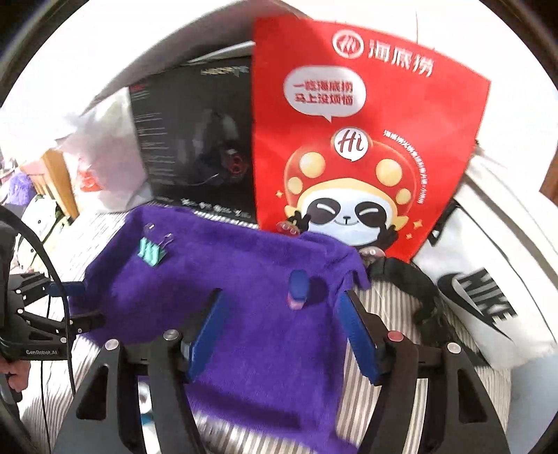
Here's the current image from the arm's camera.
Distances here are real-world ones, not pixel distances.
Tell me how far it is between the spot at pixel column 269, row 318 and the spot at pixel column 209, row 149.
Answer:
Estimated: 22cm.
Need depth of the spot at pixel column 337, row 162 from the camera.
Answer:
Somewhere near 20cm.
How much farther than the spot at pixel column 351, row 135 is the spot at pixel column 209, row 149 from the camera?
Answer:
Depth difference is 7cm.
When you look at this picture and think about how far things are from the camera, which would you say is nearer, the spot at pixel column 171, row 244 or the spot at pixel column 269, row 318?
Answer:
It's the spot at pixel column 269, row 318.
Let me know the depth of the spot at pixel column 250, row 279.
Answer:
25cm from the camera.
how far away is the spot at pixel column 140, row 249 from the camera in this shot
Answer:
27cm.
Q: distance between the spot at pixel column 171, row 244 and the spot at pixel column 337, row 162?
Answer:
The distance is about 25cm.
